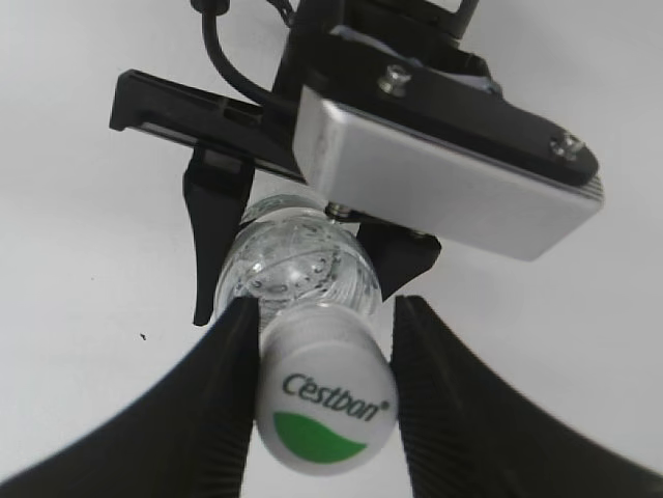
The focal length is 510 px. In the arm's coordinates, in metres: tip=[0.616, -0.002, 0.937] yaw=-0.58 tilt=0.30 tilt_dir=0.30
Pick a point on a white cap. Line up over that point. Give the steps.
White cap: at (327, 396)
Spot straight below the gripper: (329, 336)
Offset right in the picture ≈ -0.003 m
Offset up in the picture ≈ -0.006 m
Picture right, in the arm's axes = (cos(yaw), sin(yaw)) = (cos(-0.58), sin(-0.58)) = (0.836, -0.548)
Picture up, in the arm's axes = (-sin(yaw), cos(yaw)) = (0.548, 0.836)
Move = offset right * picture right + offset up * picture up = -0.003 * (0.836, -0.548) + (-0.006) * (0.548, 0.836) = (-0.006, -0.003) m
New position = tip + move = (0.616, -0.002) + (-0.006, -0.003) = (0.610, -0.005) m
Length of the move = sqrt((-0.006)^2 + (-0.003)^2) = 0.007 m
Lined up before moving (within 0.02 m)? 0.007 < 0.02, so yes
